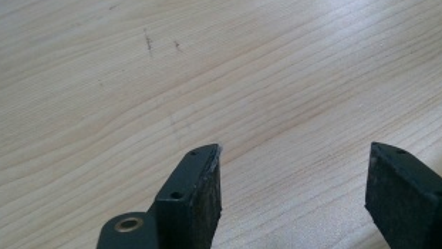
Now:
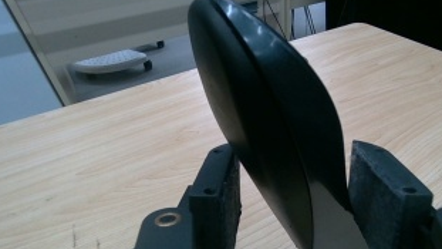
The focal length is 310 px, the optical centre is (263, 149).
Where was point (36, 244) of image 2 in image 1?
[107, 49]
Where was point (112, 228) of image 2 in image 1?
[191, 28]
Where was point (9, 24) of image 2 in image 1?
out of view
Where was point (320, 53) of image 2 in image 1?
out of view
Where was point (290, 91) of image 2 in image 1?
moved
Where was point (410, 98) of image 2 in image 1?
out of view
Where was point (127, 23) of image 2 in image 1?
out of view
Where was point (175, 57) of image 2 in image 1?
out of view
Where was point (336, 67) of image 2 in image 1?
out of view
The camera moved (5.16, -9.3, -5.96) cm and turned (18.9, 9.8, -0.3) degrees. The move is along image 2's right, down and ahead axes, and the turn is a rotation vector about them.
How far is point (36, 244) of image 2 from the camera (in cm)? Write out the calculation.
Same point in image 1: (107, 49)
Lens distortion: small
Without the rotation = (107, 49) rotated by (-18.9, -9.8, 0.3) degrees = (44, 149)
Shift in y = 149 - 244 = -95 px
Pixels from centre = 149 - 149 = 0 px
Depth = (focal length * move down - pixels from centre * move ahead) / shift = (310 * (-9.3) - 0 * (-5.96)) / (-95) = (-2883 - 0) / (-95) = -2883 / (-95) = 30.3 cm
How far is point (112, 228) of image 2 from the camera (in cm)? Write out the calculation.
Same point in image 1: (191, 28)
Lens distortion: small
Without the rotation = (191, 28) rotated by (-18.9, -9.8, 0.3) degrees = (140, 132)
Shift in y = 132 - 228 = -96 px
Pixels from centre = 132 - 149 = -17 px
Depth = (focal length * move down - pixels from centre * move ahead) / shift = (310 * (-9.3) - (-17) * (-5.96)) / (-96) = (-2883 - 101.32) / (-96) = -2984.32 / (-96) = 31.1 cm
